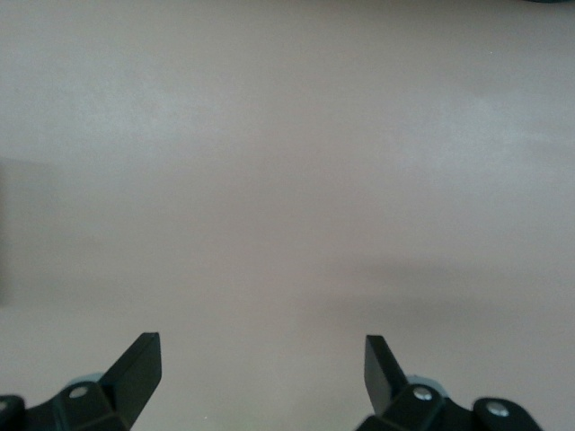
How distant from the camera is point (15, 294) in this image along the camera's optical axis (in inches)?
23.35

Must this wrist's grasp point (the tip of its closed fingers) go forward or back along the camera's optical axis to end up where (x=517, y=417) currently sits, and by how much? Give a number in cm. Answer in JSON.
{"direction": "back", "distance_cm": 7.2}

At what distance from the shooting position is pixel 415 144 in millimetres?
588

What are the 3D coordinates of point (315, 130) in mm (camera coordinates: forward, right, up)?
(578, 43, 144)

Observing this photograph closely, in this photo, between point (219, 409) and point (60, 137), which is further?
point (219, 409)

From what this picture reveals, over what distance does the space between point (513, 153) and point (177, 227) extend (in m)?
0.592

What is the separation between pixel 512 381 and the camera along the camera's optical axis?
0.655 meters

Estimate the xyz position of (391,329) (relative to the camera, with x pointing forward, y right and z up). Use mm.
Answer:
(630, 184, -204)

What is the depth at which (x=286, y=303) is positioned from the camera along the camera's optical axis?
0.615 m

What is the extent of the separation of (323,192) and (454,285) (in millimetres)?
292

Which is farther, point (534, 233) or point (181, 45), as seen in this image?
point (534, 233)

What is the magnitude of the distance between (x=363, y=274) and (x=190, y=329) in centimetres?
32.3

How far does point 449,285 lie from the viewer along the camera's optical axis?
0.624m

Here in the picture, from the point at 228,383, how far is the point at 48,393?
32.2 centimetres

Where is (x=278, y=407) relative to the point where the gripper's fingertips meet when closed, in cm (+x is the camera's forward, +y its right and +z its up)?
(47.8, -1.1, -29.4)

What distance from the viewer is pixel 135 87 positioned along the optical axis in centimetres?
55.8

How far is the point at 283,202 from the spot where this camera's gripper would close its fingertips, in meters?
0.436

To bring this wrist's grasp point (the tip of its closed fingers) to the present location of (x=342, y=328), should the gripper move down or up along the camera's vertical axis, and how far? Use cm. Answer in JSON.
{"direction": "down", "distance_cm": 14.1}

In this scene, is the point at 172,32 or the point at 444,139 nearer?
the point at 172,32

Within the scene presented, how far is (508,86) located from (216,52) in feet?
1.608

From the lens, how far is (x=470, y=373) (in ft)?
2.128

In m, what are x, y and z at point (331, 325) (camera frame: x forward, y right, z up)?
(0.625, 0.076, -0.195)

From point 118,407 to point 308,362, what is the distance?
0.563 metres

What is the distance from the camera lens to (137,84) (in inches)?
21.93

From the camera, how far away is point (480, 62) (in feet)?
1.886
